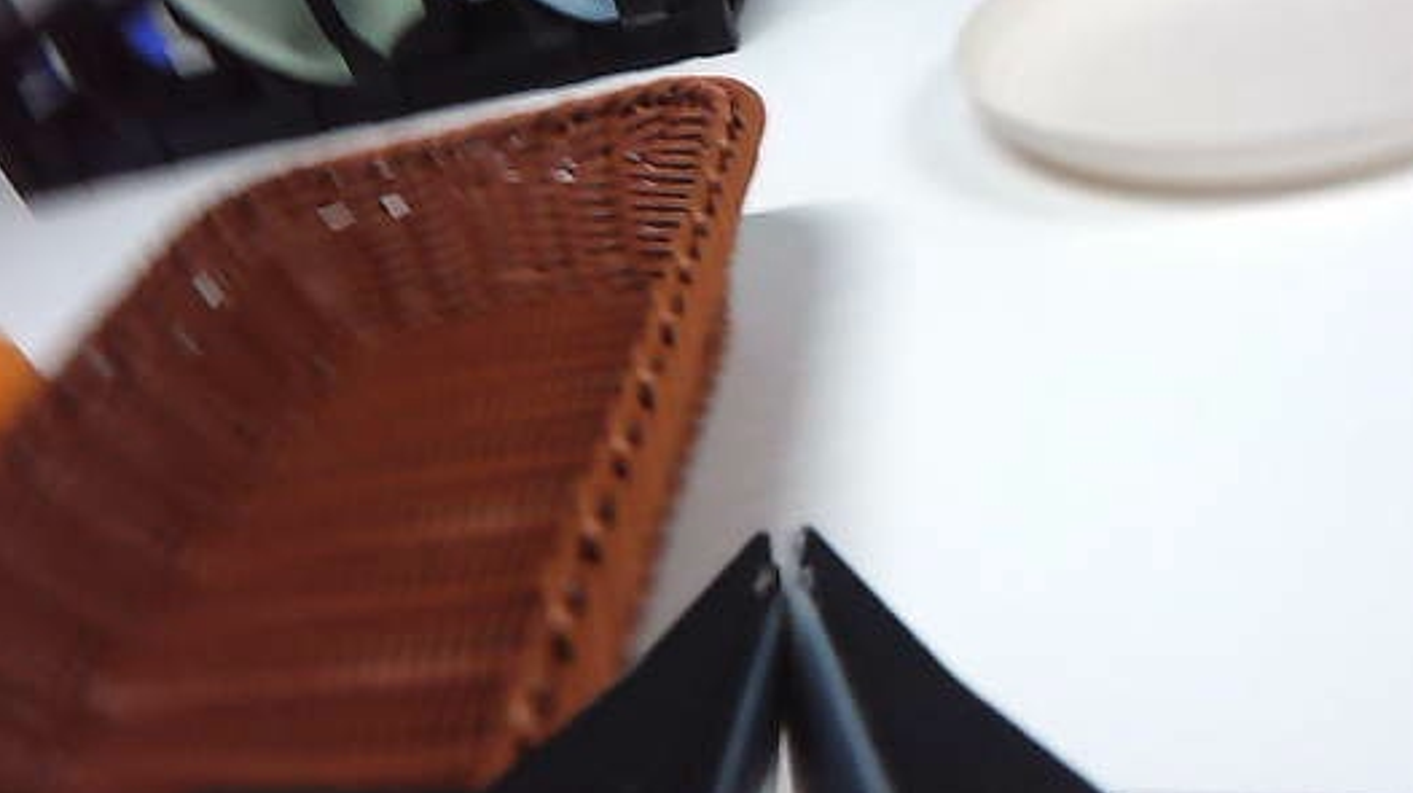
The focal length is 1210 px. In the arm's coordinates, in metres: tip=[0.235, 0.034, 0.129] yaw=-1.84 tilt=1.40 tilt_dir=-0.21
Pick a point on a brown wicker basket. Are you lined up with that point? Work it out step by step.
Brown wicker basket: pixel (321, 528)
Going straight down, the gripper lands: below the image
Offset right in the image ≈ -0.163 m
Offset up in the image ≈ 0.170 m
Image right, in the arm's axes = (cos(yaw), sin(yaw)) = (cos(-1.84), sin(-1.84)) = (-0.266, -0.964)
Image up, in the arm's axes = (-sin(yaw), cos(yaw)) = (0.964, -0.266)
Move = offset right × image right + offset up × image up = -0.163 × (-0.266, -0.964) + 0.170 × (0.964, -0.266) = (0.207, 0.112) m
New position = tip + move = (0.235, 0.034) + (0.207, 0.112) = (0.442, 0.146) m
Distance to move = √(0.207² + 0.112²) = 0.235 m
Lined up (within 0.02 m)? 0.235 ≥ 0.02, so no
